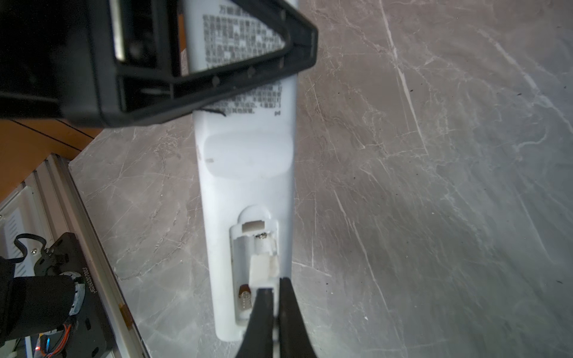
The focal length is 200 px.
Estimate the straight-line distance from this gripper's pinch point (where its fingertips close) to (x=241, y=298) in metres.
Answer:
0.030

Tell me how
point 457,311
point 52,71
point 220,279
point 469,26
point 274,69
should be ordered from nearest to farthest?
point 52,71 < point 274,69 < point 220,279 < point 457,311 < point 469,26

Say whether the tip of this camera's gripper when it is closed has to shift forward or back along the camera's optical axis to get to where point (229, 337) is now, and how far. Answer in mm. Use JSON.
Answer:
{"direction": "forward", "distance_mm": 22}

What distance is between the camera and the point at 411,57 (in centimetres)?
28.9

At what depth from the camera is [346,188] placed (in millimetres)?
245

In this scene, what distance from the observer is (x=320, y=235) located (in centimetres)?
23.4

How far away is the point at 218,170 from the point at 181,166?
0.266m

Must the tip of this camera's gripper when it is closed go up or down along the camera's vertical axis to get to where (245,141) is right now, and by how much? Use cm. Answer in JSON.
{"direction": "up", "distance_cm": 6.4}

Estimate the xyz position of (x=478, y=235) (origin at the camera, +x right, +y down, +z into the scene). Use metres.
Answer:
(0.195, 0.058, 0.197)

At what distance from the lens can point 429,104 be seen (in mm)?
257

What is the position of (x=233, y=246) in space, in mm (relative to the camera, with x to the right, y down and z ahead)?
(-24, 36, 104)

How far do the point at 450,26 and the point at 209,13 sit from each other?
0.377 m

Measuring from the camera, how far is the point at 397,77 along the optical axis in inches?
11.14

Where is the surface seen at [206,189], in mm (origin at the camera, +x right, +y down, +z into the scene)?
(-34, 7, 95)

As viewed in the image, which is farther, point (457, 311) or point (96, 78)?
point (457, 311)

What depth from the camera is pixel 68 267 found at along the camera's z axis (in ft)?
0.985

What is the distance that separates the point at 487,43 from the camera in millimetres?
267

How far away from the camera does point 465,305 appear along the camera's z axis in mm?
181

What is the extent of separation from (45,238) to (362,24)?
0.641m

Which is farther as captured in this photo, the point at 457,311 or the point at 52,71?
the point at 457,311

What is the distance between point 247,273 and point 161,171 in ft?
0.949

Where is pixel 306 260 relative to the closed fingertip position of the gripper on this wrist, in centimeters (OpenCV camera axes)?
(3.1, 4.2, 13.4)

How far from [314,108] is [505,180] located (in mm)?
226

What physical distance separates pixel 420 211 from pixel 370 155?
0.080 m

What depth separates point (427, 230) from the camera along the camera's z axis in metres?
0.209

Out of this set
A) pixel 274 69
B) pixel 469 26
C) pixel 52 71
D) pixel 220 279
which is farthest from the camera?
pixel 469 26

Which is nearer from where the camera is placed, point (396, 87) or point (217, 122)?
point (217, 122)
